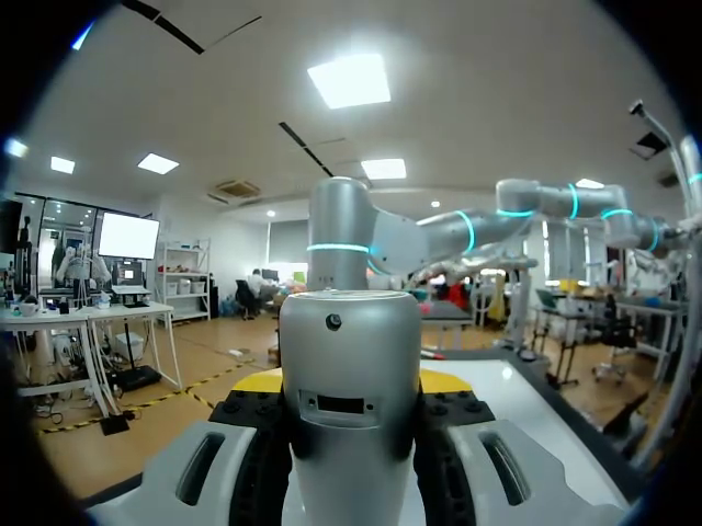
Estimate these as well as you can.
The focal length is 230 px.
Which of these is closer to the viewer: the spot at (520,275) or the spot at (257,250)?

The spot at (520,275)

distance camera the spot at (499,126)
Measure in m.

1.82 m

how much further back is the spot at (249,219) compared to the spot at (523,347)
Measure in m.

3.52 m

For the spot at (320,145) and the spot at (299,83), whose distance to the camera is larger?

The spot at (320,145)

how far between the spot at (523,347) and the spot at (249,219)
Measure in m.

5.96 m

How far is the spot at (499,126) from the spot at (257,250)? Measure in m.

5.71 m

